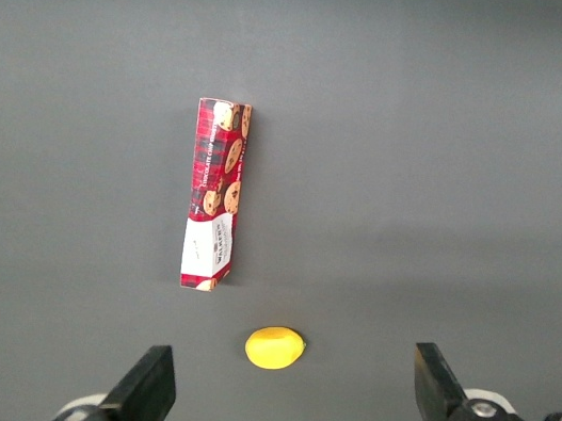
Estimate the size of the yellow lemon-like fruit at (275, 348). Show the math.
True span ~ 8.1 cm
Edges: (245, 348), (303, 348)
Span in the image = 303 - 245 = 58 px
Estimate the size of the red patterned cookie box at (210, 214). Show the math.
True span ~ 22.8 cm
Edges: (201, 289), (226, 101)
Span in the image = sqrt((226 - 201)**2 + (289 - 101)**2) = 190 px
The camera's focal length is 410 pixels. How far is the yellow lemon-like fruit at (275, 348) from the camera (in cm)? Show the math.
Distance = focal length * true span / span in the image = 410 * 8.1 / 58 = 57.3 cm
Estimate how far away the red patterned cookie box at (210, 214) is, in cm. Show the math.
Distance = focal length * true span / span in the image = 410 * 22.8 / 190 = 49.2 cm
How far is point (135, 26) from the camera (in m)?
0.52
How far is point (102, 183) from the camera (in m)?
0.56
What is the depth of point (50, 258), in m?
0.58
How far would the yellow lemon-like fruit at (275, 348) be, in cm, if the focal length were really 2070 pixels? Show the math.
Distance = focal length * true span / span in the image = 2070 * 8.1 / 58 = 289.1 cm
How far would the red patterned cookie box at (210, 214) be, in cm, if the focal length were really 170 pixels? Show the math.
Distance = focal length * true span / span in the image = 170 * 22.8 / 190 = 20.4 cm
